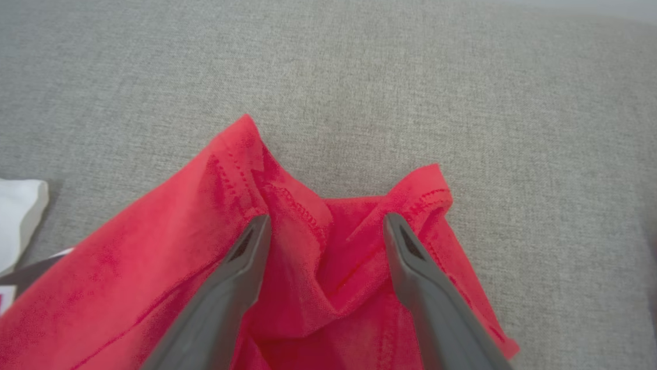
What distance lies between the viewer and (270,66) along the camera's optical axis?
0.16 m

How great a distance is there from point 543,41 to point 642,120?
2.86 inches

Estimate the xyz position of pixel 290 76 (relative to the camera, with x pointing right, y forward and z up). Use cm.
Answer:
(-2.0, 15.9, 5.8)

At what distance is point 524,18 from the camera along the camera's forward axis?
0.18 meters

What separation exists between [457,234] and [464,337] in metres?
0.07

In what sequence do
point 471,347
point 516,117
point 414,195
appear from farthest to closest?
point 516,117
point 414,195
point 471,347

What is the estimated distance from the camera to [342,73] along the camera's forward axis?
0.524 ft

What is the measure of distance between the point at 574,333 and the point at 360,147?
126 millimetres

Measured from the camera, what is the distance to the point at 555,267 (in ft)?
0.39

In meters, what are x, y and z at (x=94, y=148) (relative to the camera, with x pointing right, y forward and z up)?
(-0.117, 0.143, 0.018)

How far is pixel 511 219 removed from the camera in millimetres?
127

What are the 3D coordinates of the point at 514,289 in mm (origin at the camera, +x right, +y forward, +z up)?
(82, 116, -45)

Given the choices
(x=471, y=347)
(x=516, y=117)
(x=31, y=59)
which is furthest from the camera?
(x=31, y=59)

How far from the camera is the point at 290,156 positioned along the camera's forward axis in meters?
0.14

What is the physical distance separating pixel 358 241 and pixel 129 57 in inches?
6.50

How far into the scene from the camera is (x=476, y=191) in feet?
0.43

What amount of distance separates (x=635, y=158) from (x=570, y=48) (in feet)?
0.26

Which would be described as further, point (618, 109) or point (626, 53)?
point (626, 53)

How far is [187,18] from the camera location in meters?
0.18

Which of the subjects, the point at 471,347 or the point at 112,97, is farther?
the point at 112,97

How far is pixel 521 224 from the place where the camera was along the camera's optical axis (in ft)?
0.41

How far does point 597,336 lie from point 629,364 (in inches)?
0.75

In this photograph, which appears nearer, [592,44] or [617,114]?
[617,114]
